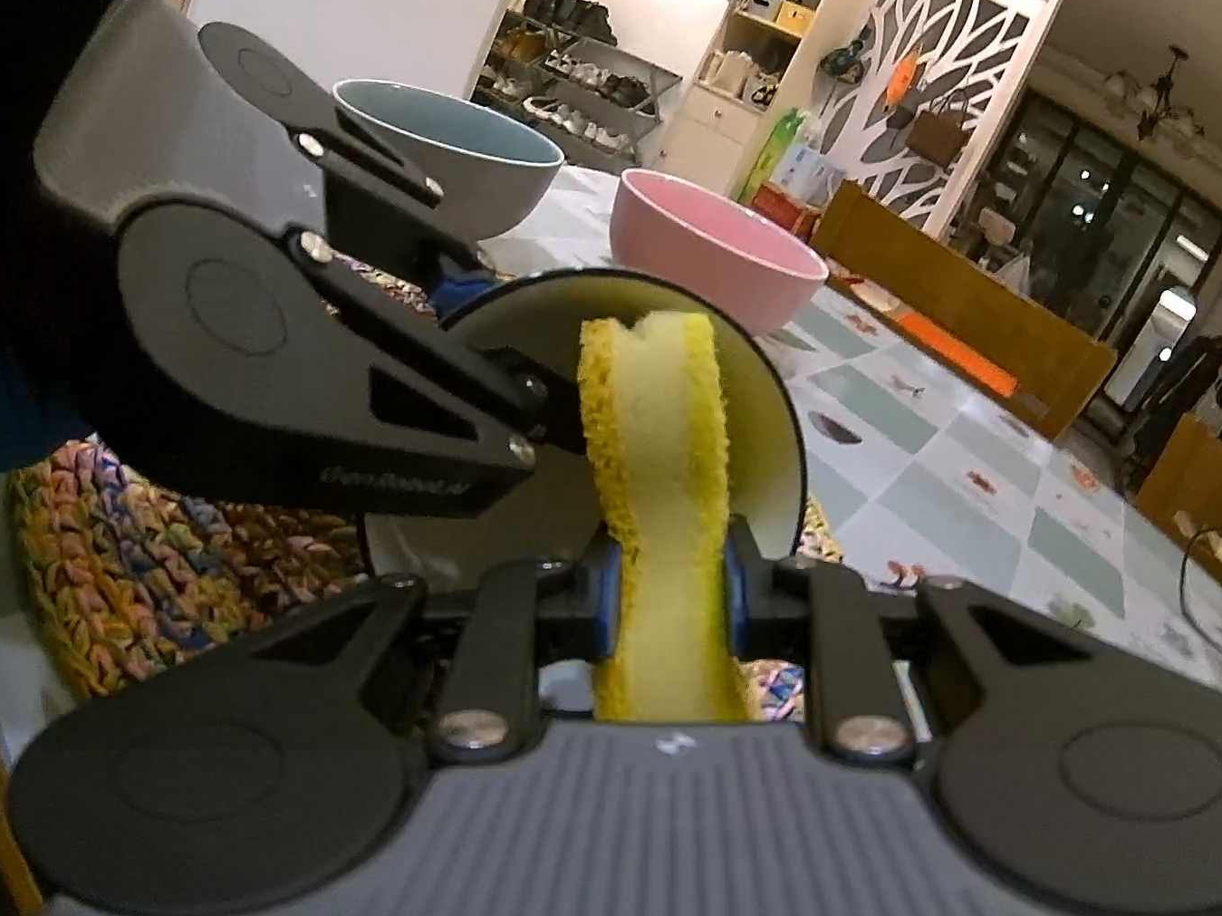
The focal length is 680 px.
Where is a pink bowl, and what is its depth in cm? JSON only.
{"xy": [671, 229], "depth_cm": 40.2}
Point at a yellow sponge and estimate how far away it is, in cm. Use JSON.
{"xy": [651, 401], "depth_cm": 12.7}
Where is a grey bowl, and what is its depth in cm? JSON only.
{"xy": [490, 164], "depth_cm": 34.6}
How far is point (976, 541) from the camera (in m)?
0.39
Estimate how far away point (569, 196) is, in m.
0.65
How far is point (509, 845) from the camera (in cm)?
4.2
